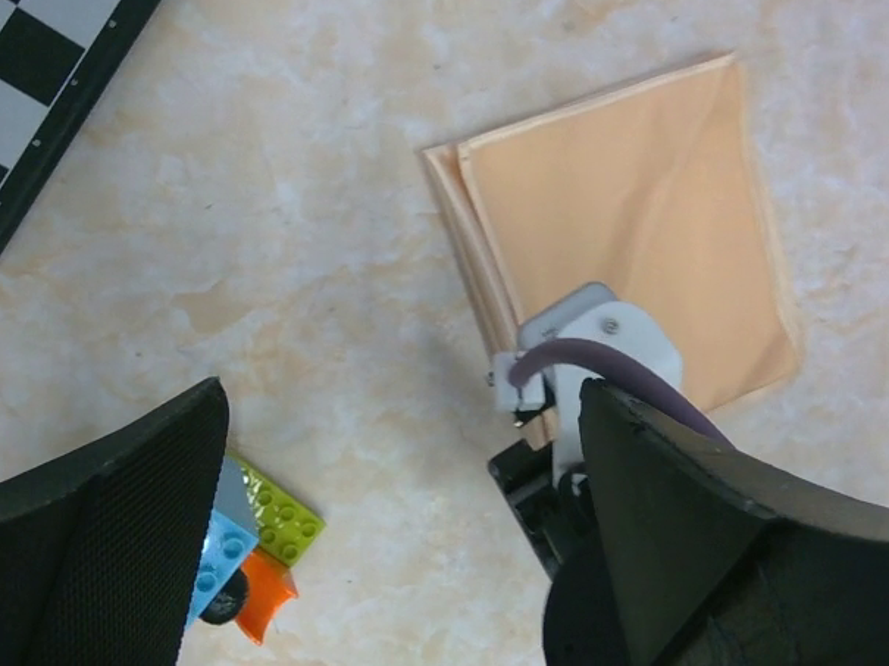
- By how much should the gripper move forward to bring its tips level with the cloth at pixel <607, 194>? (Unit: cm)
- About 26.1 cm.
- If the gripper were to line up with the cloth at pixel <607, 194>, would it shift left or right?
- Right, that's it.
